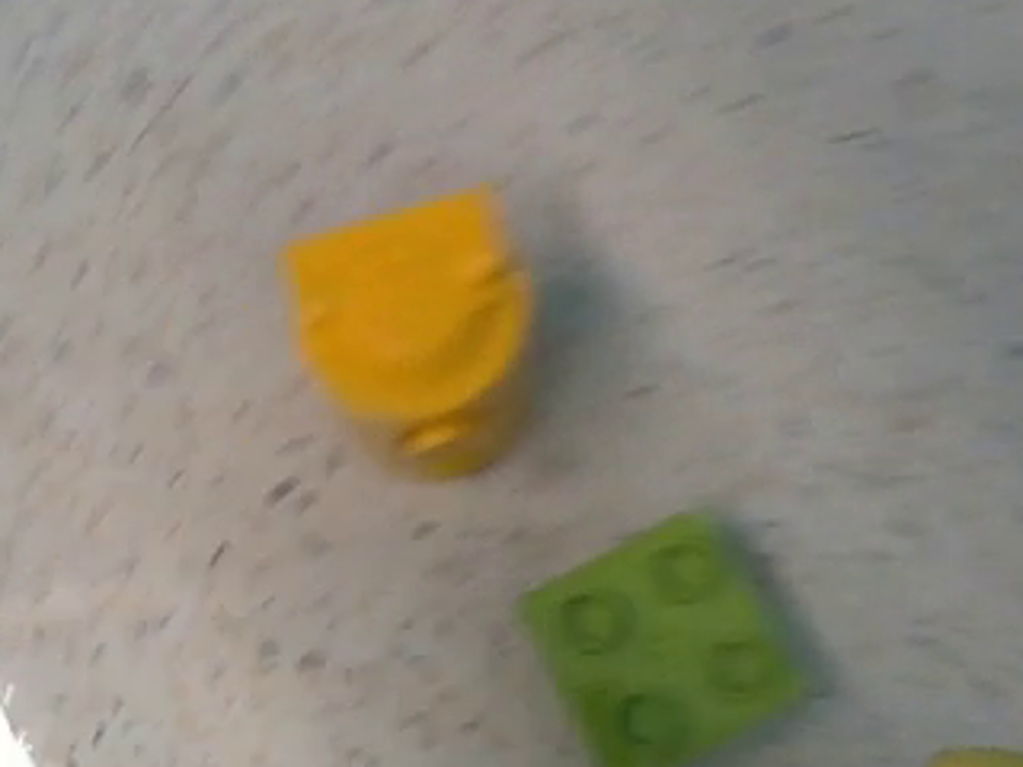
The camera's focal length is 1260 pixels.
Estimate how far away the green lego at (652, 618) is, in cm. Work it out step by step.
Real span ≈ 3.2 cm
Edges: (616, 548), (719, 746)
Span in pixels = √((719 - 616)² + (746 - 548)²) = 223 px
Depth = focal length × real span / span in pixels = 1260 × 3.2 / 223 = 18.1 cm
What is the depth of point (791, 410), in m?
0.214
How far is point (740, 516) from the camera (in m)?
0.209
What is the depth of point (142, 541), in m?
0.218
